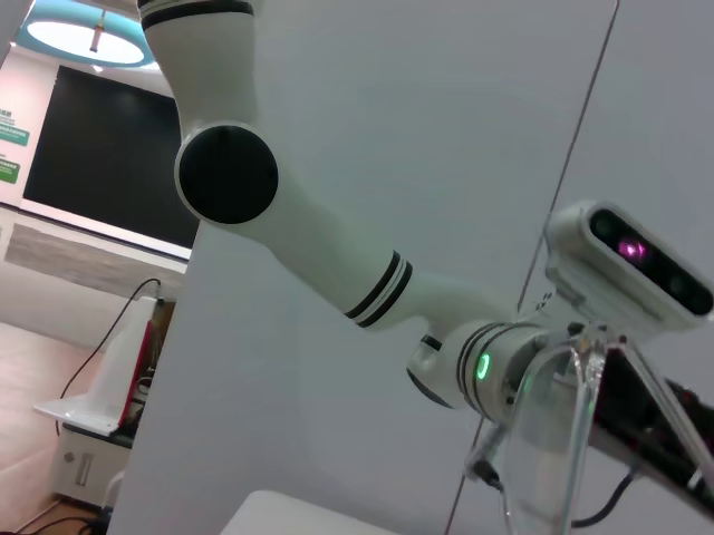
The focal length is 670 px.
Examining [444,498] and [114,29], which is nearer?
[444,498]

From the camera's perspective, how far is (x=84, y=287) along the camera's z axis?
4.385 m

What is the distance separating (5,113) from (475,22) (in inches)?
172.21

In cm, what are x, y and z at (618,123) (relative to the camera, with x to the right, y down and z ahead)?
(27.9, -16.1, 74.9)

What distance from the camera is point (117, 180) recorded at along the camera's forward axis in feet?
14.327

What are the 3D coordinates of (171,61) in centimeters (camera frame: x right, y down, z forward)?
(-11.5, -12.4, 40.6)

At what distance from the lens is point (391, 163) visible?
769mm

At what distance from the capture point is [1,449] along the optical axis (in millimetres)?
2149

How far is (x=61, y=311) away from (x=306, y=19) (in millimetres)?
3524

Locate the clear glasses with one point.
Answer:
[548, 429]

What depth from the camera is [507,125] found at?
758 mm

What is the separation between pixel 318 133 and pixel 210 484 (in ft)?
1.419

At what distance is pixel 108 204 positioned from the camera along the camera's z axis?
4.392 meters

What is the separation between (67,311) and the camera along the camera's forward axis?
3.871 metres

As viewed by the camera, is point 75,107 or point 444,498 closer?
point 444,498

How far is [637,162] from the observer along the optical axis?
748 millimetres

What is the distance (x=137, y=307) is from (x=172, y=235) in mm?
2585

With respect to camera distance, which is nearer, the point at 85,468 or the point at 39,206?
the point at 85,468
